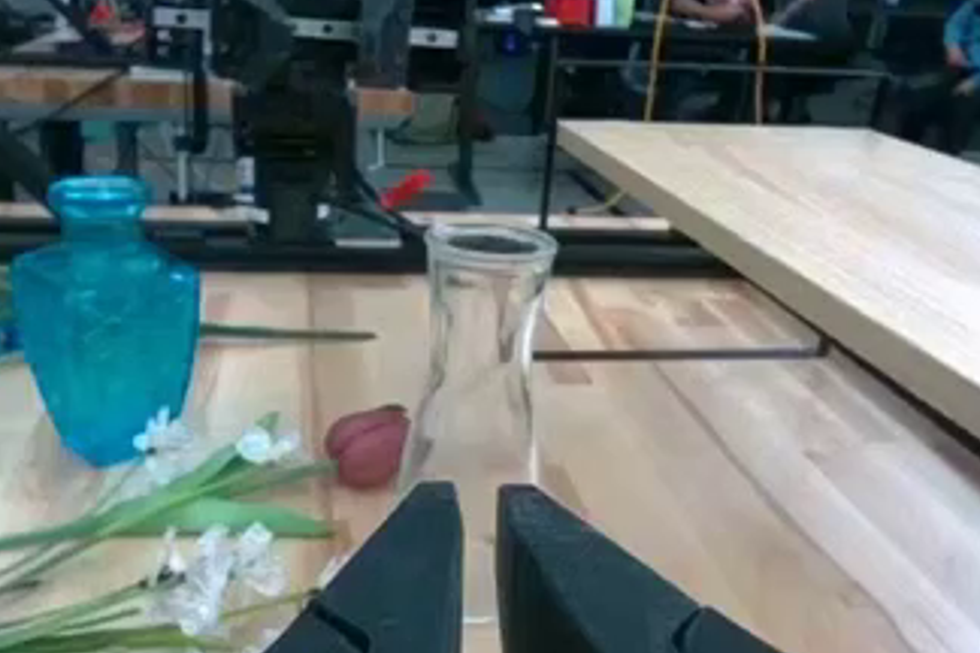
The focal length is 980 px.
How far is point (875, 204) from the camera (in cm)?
40.3
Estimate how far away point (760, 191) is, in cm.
41.3
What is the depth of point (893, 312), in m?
0.274
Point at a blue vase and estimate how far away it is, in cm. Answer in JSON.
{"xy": [104, 294], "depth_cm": 43.2}
